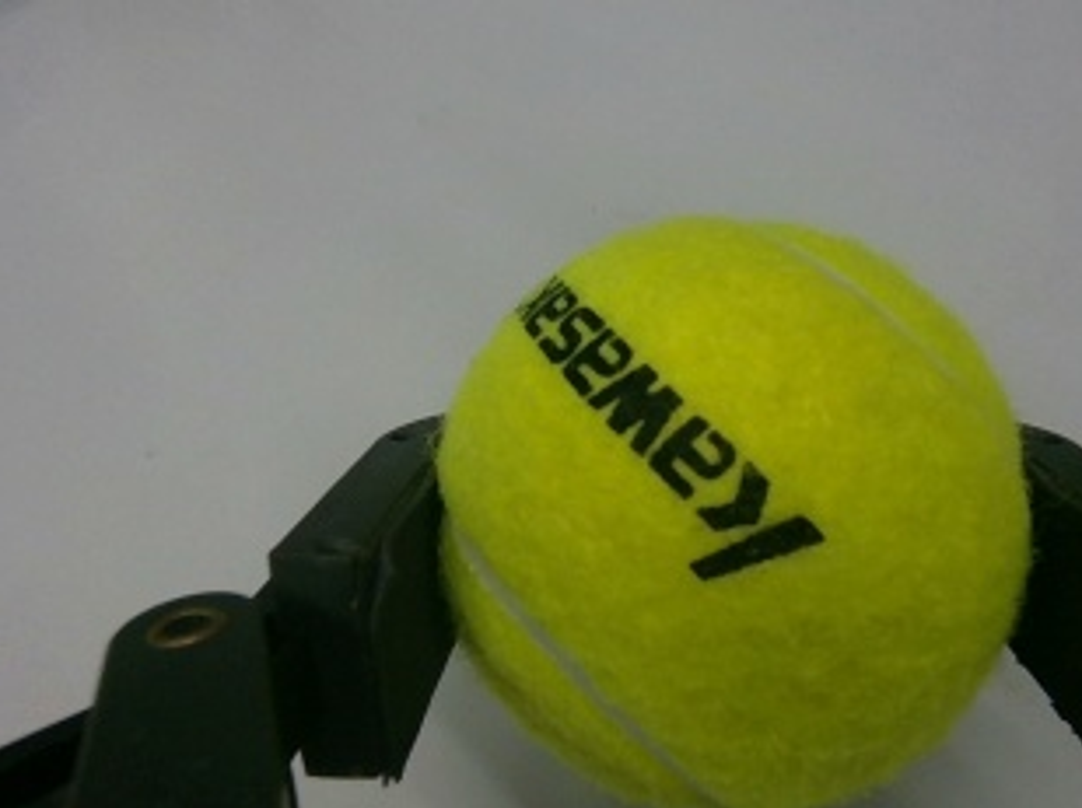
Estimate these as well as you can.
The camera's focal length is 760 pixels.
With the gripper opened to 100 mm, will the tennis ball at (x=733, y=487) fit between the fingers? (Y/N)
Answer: Y.
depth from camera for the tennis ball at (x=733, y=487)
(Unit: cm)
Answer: I'd say 6.5 cm.
